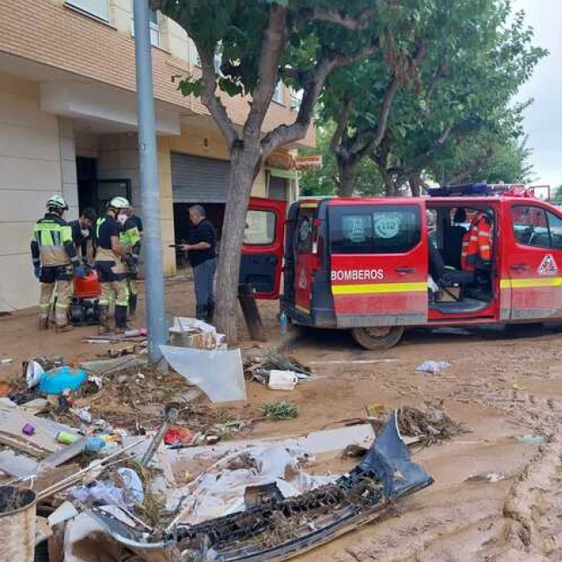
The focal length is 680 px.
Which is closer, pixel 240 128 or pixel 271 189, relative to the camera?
pixel 240 128

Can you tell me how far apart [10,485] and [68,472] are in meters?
0.76

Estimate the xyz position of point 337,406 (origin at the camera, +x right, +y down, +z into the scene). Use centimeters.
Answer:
(52, 116, 627)

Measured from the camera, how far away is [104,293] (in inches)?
367

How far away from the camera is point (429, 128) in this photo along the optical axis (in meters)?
15.2

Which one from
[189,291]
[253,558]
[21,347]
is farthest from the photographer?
[189,291]

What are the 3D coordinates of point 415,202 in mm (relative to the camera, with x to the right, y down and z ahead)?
(1632, -948, 8218)

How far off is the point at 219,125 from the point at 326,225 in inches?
69.7

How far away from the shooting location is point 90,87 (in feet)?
37.3

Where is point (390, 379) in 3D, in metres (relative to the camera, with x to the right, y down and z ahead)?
(1.15, 1.04, 7.15)

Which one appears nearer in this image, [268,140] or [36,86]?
[268,140]

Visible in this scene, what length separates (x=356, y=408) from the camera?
20.2ft

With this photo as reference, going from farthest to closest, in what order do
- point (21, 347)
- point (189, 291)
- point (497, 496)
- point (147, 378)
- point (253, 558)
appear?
point (189, 291) → point (21, 347) → point (147, 378) → point (497, 496) → point (253, 558)

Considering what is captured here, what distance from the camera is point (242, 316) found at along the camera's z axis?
34.6 feet

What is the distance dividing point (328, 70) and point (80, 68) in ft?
13.3

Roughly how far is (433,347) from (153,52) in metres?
7.94

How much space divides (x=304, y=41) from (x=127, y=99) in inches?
174

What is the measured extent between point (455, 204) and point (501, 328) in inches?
95.4

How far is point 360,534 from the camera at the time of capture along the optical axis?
3801mm

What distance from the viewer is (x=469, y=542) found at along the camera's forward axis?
370cm

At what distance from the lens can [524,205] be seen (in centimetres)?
851

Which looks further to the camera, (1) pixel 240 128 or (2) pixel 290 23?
(1) pixel 240 128

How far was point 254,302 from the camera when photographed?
29.1ft
